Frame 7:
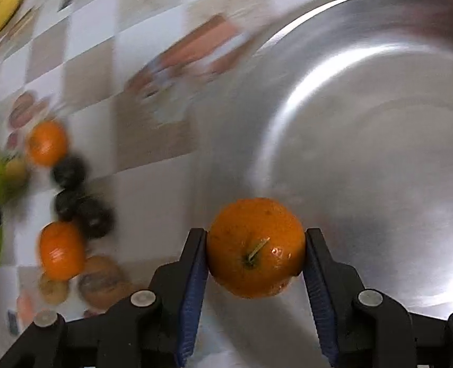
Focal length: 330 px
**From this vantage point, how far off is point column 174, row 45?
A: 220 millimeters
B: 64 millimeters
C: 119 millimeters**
A

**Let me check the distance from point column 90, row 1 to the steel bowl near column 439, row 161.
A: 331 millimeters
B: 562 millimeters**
A

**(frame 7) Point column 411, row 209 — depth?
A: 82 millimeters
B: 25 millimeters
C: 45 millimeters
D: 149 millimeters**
D

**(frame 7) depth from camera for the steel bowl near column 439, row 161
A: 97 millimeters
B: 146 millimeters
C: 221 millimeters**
B

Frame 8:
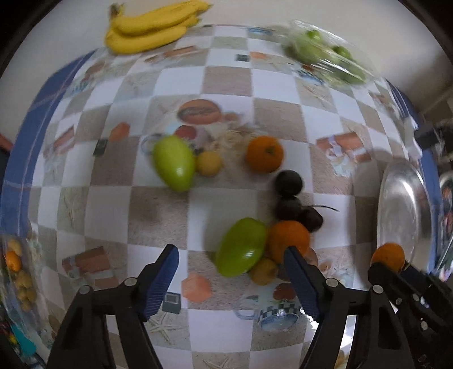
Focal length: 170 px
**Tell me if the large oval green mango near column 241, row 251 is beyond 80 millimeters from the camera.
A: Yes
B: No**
A

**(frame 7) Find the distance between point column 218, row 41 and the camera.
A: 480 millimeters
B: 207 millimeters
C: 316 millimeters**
B

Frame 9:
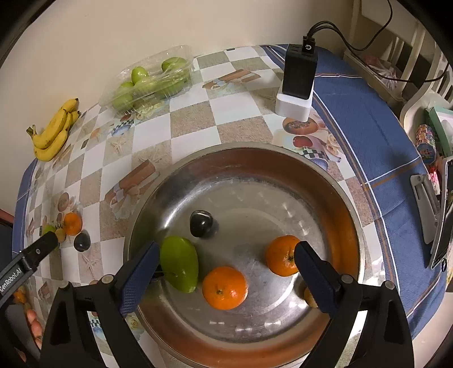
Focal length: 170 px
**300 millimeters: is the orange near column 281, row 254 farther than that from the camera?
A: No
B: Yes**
A

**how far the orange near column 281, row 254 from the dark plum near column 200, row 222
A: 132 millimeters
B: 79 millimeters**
B

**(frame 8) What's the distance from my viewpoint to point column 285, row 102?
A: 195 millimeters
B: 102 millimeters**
A

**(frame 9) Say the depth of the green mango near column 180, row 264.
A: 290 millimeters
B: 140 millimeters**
B

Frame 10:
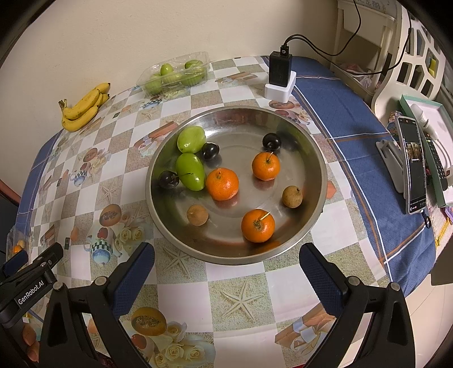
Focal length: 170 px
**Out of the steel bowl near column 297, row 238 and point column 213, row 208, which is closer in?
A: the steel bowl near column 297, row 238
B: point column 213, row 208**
A

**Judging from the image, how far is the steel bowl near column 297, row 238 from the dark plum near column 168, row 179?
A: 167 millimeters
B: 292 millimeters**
A

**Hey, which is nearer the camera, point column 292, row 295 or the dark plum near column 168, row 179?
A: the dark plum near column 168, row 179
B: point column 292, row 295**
B

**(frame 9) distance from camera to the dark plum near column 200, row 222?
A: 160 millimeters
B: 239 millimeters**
A

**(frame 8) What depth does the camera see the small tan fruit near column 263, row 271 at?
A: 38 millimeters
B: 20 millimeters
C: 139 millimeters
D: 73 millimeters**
C

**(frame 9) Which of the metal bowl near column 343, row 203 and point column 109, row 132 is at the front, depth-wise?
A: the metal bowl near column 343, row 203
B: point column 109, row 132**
A

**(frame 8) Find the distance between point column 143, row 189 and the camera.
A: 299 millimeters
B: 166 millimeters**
B

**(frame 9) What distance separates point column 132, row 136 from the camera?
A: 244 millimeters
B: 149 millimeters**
A

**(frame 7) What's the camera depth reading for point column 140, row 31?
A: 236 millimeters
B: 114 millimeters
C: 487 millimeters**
A

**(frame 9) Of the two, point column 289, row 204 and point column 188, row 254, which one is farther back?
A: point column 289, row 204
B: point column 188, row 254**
A

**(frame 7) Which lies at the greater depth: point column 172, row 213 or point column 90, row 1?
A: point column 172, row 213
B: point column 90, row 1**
B

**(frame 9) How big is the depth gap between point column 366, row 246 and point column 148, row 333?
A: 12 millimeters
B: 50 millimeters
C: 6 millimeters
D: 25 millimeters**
D

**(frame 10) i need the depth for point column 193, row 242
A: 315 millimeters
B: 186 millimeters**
B

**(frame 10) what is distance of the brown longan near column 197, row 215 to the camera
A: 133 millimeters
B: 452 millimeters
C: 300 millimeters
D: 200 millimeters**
D

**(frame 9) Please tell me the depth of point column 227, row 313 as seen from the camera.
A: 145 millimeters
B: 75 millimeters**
A

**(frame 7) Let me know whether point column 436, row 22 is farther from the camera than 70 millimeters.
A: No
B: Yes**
B

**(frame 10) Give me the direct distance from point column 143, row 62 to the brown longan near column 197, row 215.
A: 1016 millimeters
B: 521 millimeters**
B

